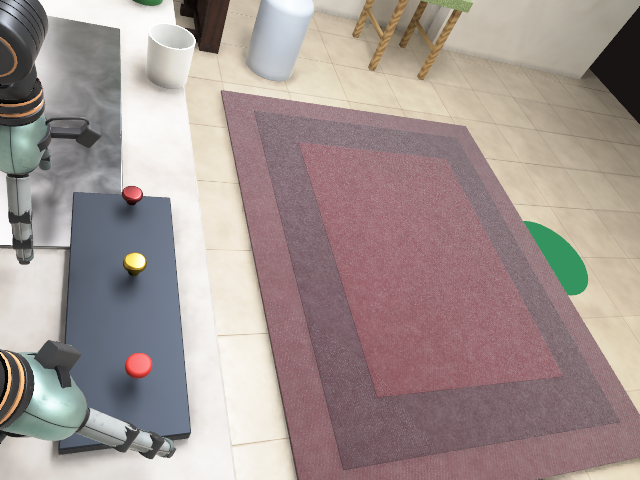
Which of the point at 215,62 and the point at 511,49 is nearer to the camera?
the point at 215,62

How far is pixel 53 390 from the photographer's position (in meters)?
0.404

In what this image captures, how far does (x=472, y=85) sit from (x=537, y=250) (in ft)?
4.844

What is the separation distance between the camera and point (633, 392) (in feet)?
7.050

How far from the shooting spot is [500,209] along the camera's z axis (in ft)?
8.622

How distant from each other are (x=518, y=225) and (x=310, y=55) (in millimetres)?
1515

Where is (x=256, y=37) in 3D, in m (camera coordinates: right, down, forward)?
(-0.317, -1.012, 2.568)

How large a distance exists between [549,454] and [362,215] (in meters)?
1.136

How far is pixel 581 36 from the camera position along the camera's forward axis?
12.829ft

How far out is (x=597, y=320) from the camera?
2.367 meters

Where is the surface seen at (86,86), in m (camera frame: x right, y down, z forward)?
(-0.393, -0.258, 0.864)

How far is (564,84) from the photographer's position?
4.087m

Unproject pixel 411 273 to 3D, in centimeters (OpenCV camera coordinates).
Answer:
(37.4, 13.7, 210.1)

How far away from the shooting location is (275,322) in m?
1.740

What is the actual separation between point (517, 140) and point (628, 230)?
82.7 centimetres

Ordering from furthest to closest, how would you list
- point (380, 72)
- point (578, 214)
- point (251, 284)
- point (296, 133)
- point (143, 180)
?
1. point (380, 72)
2. point (578, 214)
3. point (296, 133)
4. point (251, 284)
5. point (143, 180)

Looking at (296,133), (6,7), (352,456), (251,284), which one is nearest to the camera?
(6,7)

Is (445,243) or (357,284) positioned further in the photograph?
(445,243)

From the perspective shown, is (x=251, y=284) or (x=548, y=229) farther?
(x=548, y=229)

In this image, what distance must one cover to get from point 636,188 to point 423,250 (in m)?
2.022

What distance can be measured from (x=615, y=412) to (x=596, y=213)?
4.439 feet

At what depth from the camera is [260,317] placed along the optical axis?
1.758 meters

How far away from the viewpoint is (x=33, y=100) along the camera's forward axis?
504 millimetres
